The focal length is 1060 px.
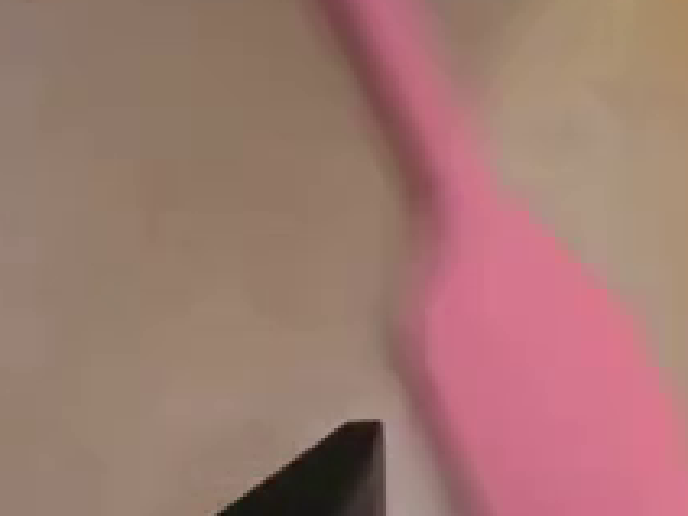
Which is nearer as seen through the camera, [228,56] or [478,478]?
[478,478]

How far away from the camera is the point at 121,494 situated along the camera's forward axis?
0.133 metres

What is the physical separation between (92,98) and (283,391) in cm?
5.5

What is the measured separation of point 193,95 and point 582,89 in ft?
0.246

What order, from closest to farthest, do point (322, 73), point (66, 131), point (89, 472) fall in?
1. point (89, 472)
2. point (66, 131)
3. point (322, 73)

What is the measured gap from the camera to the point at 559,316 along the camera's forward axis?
0.166m

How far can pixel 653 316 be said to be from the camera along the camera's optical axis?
0.172 metres

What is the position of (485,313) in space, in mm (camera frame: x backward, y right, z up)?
(-162, 22, -9)

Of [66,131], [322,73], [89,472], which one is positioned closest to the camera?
[89,472]

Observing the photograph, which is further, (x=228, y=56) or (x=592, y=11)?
(x=592, y=11)

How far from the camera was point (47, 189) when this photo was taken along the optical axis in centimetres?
15.3

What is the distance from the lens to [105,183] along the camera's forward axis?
157 millimetres

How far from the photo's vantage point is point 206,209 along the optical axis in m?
0.159

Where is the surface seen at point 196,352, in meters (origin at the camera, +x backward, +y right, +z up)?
(-0.146, -0.020, -0.013)

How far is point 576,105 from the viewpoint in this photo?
194 millimetres

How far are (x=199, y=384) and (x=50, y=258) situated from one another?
2.7 cm

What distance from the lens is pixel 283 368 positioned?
14.9 centimetres

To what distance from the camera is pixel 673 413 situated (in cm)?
16.3

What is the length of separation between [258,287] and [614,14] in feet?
0.342

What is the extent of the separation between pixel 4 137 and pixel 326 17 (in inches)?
2.39

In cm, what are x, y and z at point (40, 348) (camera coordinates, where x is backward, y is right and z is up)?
(-14.1, -3.9, -1.2)

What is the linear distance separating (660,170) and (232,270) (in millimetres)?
86

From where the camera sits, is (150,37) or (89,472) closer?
(89,472)
